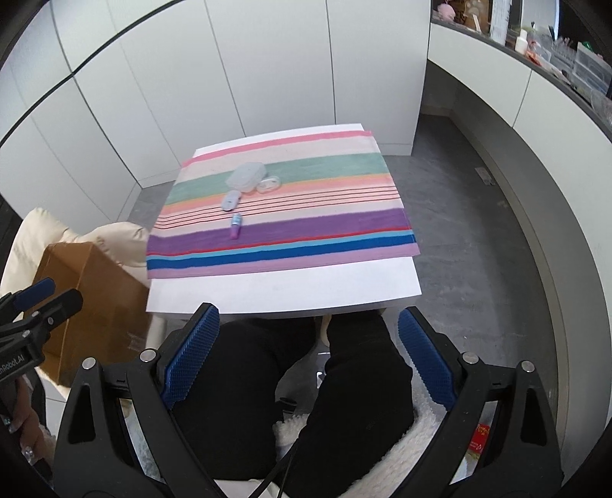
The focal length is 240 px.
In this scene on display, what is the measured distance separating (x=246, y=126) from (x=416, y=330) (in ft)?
3.960

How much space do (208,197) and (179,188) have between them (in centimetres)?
12.9

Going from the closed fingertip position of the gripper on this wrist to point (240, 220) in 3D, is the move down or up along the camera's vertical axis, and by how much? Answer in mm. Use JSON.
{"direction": "up", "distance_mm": 82}

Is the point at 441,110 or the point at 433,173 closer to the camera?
the point at 433,173

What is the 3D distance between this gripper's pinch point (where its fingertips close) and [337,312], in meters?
0.282

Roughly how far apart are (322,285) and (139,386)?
1.174 feet

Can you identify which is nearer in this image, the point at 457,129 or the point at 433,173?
the point at 433,173

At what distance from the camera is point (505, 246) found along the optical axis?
84.5 cm

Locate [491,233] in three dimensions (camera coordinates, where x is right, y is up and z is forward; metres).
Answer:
(0.898, 0.044, 0.892)

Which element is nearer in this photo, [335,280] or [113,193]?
[335,280]

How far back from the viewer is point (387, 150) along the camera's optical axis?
1.193 meters

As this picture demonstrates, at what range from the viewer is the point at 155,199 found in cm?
127.1

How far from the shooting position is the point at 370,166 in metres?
0.542

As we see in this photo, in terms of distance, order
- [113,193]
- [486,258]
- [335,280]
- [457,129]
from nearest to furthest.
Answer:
[335,280]
[486,258]
[113,193]
[457,129]

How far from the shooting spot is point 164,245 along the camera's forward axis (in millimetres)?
480

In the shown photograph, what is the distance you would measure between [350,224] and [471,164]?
4.094 feet

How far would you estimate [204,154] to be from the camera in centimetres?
65.6

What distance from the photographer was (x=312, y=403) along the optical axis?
65.0cm

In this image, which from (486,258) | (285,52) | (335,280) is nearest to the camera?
(335,280)

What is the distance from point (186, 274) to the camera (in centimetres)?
43.7

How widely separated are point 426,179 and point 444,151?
1.169 ft

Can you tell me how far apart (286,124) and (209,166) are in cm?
60.2

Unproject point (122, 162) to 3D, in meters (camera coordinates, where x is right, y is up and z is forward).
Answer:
(-1.219, 0.528, 1.141)

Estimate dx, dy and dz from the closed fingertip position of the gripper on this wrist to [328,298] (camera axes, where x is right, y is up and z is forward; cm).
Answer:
(3.4, -5.6, 25.7)

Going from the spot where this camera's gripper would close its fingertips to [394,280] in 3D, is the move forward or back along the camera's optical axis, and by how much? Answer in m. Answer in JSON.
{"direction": "forward", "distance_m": 0.259}

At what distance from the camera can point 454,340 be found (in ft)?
2.272

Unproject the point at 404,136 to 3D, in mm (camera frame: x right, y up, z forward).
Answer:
(525, 573, 1104)
